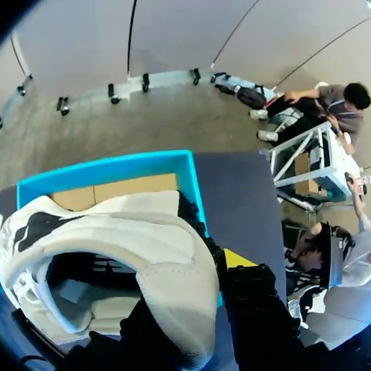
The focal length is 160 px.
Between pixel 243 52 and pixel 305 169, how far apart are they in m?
1.214

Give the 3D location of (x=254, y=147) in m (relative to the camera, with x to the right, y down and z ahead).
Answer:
(0.659, -0.378, 1.443)

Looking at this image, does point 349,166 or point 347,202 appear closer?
point 349,166

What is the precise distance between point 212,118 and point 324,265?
1.454m

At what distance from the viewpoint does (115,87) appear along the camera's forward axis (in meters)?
1.220

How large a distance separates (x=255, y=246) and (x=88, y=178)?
18.64 inches

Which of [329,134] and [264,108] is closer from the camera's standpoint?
[329,134]

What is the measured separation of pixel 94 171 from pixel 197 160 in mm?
271

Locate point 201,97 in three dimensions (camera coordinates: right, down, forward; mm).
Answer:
(126, -845, 1402)

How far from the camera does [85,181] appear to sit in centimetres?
30.9

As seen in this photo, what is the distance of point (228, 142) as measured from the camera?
1377mm

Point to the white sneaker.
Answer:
(107, 243)

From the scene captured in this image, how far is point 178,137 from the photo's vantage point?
1.269 m

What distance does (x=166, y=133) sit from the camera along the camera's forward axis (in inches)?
49.36

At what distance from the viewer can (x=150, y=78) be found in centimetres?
131.5

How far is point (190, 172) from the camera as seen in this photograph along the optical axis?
0.911 feet

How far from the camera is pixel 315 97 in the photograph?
0.967m

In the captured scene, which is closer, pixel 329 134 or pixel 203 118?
pixel 329 134
